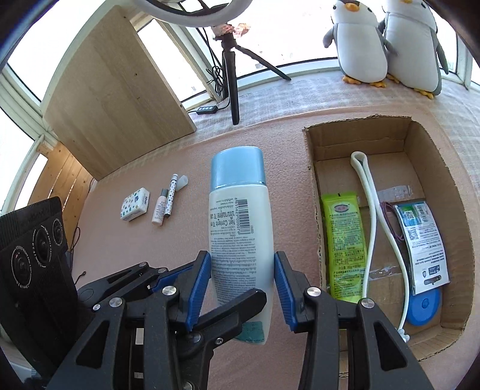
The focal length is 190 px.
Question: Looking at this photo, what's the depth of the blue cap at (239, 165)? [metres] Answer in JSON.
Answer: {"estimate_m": 0.124}

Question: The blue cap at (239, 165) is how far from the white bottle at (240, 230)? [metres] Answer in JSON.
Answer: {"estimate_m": 0.044}

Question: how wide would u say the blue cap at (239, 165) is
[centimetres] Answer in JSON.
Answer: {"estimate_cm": 3.8}

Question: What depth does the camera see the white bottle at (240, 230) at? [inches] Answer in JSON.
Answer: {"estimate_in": 4.5}

